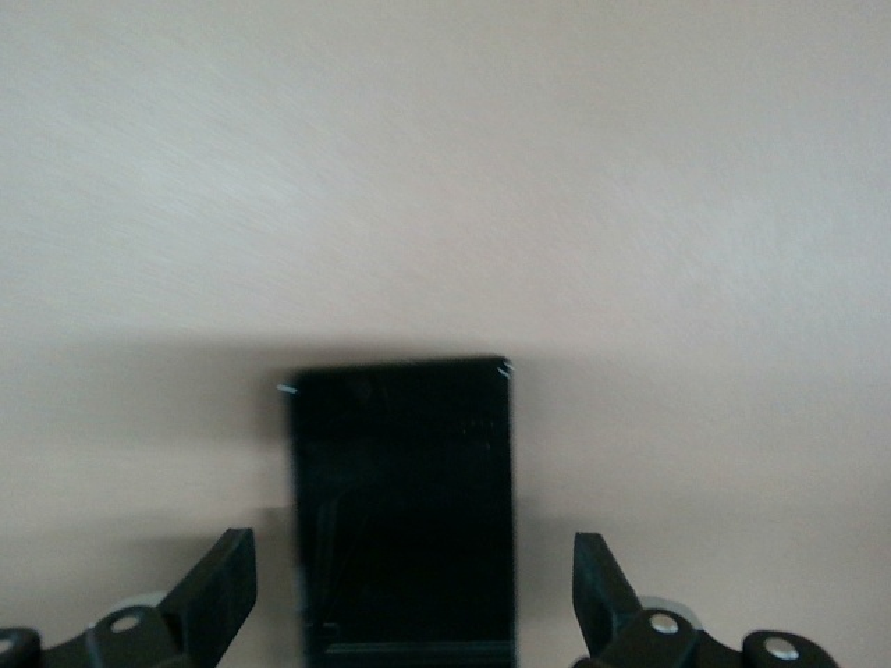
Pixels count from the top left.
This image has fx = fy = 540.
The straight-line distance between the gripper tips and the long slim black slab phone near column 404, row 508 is 1 cm.
